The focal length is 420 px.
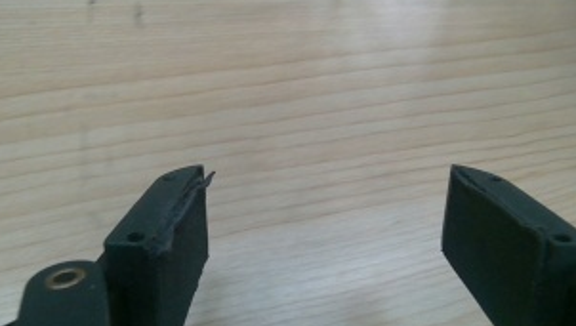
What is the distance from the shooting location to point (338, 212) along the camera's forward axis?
15.0 centimetres

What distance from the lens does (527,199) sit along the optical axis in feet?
0.264

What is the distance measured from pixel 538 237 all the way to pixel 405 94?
122 mm

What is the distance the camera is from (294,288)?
5.27 inches

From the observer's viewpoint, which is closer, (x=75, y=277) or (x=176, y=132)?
(x=75, y=277)

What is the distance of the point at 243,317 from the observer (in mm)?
128

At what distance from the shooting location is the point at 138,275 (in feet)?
0.215

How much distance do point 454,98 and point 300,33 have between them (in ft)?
0.250

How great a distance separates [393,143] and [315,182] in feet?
0.124

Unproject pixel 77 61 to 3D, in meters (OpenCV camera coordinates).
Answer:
(-0.089, -0.042, 0.173)

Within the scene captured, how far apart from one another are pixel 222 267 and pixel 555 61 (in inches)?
7.41

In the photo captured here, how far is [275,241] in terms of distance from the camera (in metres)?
0.142

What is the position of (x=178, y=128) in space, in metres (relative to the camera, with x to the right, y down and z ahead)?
(-0.043, -0.013, 0.161)

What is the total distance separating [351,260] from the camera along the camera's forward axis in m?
0.140

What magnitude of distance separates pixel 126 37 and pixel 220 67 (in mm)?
45

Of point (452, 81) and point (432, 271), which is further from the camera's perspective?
point (452, 81)

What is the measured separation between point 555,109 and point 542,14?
2.75 inches

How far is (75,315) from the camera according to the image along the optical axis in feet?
0.180

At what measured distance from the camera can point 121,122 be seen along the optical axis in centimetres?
15.9

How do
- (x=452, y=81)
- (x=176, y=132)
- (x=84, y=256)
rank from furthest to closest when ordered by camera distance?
(x=452, y=81), (x=176, y=132), (x=84, y=256)

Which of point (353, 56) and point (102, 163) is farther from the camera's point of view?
point (353, 56)

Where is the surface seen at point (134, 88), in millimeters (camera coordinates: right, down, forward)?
(-63, -30, 169)

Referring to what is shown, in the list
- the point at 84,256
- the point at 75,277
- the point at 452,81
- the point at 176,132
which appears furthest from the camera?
the point at 452,81
